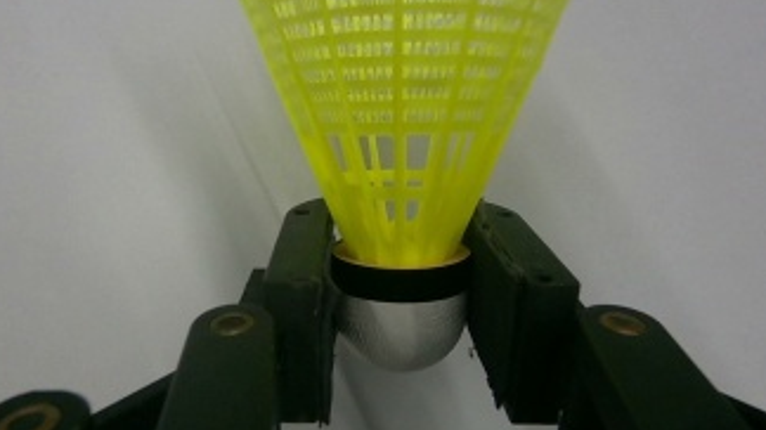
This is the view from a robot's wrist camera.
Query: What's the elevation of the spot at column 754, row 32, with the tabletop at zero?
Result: 0.0 inches.
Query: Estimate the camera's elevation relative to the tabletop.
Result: 4.8 inches.
